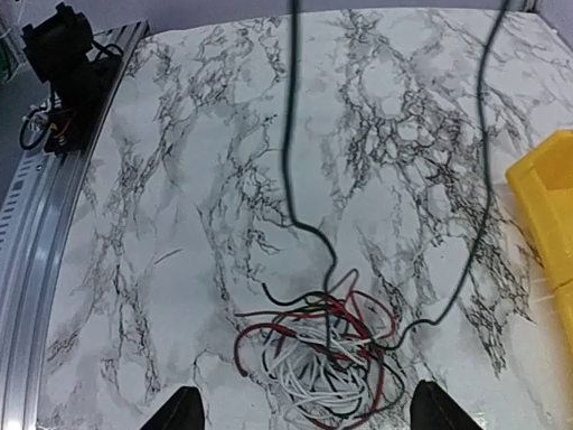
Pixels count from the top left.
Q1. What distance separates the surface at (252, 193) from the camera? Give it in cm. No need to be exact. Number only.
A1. 36

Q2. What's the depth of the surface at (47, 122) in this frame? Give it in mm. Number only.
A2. 438

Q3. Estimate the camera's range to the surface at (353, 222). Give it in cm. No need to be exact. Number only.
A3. 33

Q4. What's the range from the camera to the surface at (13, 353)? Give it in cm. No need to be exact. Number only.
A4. 29

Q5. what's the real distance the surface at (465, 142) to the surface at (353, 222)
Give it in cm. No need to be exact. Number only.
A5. 16

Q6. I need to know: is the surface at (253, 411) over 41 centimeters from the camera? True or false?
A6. False.

